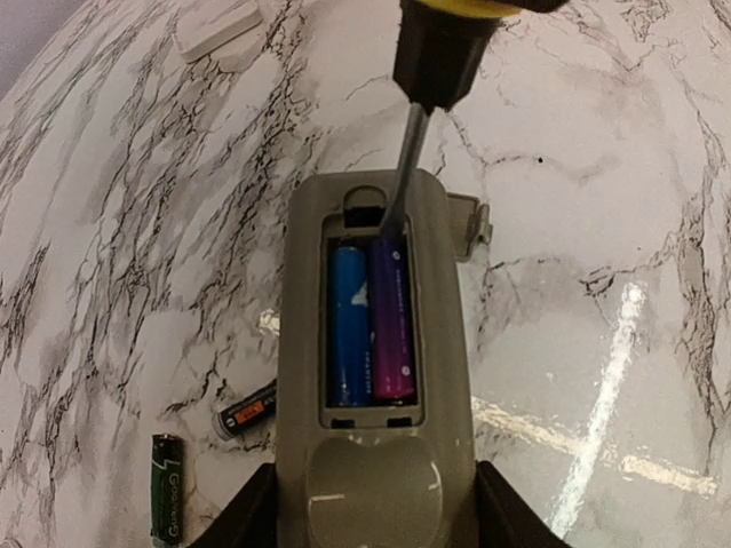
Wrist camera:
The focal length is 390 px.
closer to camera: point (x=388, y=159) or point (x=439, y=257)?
point (x=439, y=257)
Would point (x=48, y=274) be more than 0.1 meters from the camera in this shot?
yes
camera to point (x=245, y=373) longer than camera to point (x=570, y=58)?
no
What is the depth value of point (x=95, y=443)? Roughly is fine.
0.12 meters
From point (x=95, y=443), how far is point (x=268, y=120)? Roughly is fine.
0.16 meters
